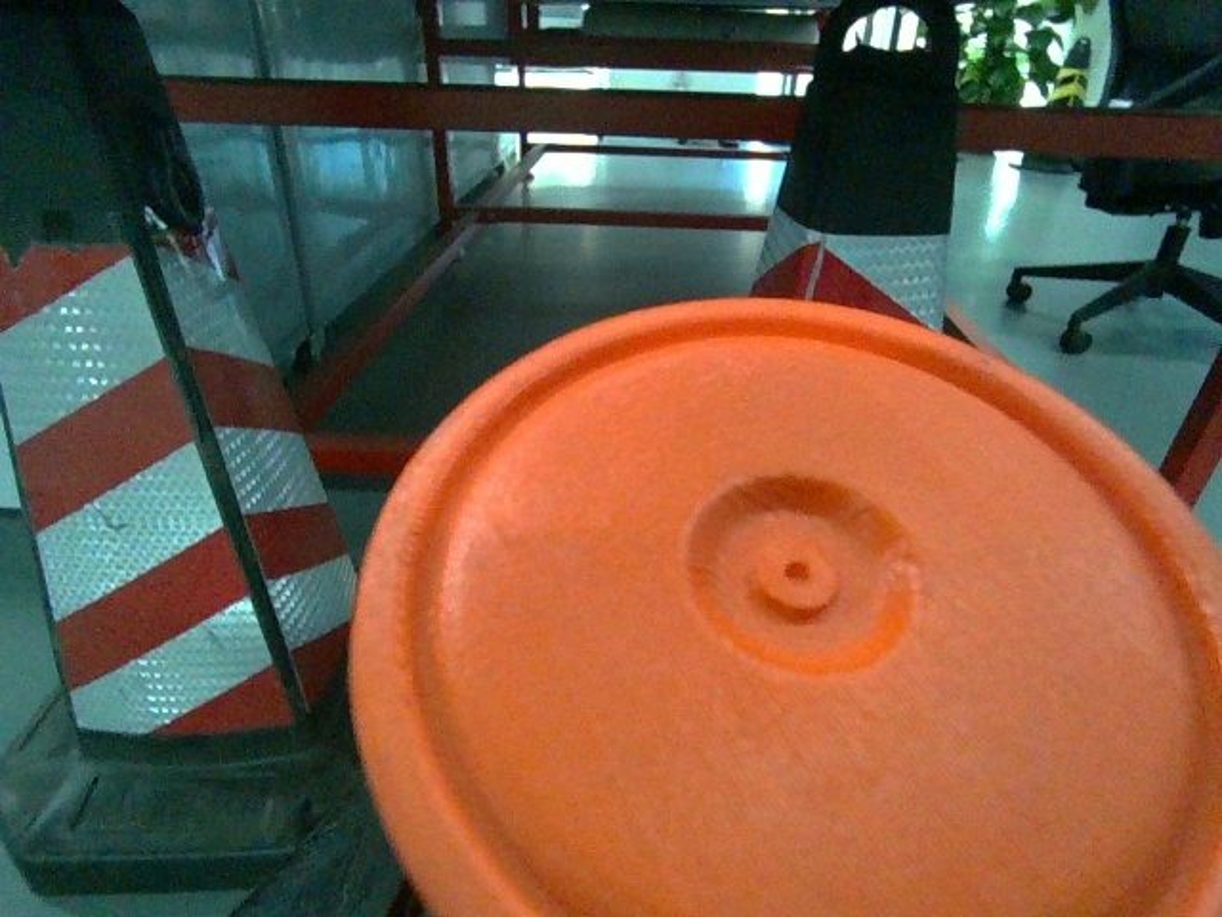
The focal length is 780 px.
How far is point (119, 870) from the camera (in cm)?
62.1
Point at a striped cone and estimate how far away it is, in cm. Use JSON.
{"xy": [860, 228], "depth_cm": 54.0}
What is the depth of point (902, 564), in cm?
8.3
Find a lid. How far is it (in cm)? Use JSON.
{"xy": [770, 606], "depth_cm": 7.9}
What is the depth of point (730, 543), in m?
0.084
